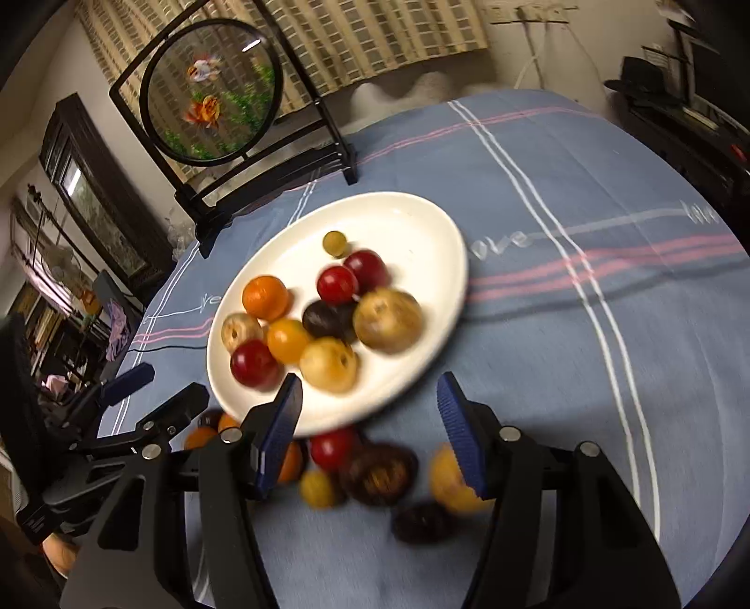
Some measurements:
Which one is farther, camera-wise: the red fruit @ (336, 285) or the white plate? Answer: The more distant is the white plate.
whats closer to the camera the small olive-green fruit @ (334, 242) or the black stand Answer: Pretty sure it's the small olive-green fruit.
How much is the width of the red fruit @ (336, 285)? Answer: It measures about 30 mm.
